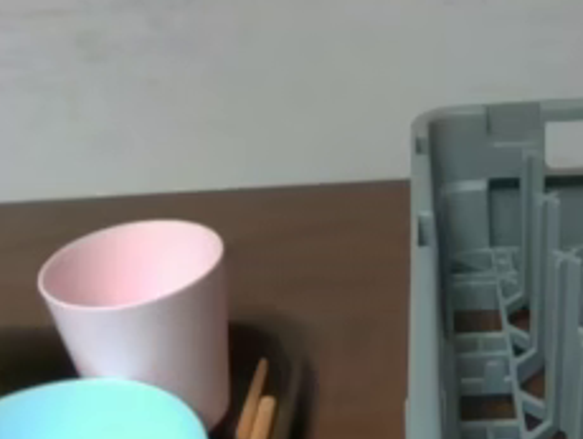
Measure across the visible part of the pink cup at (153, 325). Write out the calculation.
Physical span ≈ 6.6 cm
Endpoints: (58, 329), (225, 322)
Span in the image = √((225 - 58)² + (329 - 322)²) = 167 px
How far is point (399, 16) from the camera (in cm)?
56.7
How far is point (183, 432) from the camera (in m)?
0.313
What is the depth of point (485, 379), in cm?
38.4
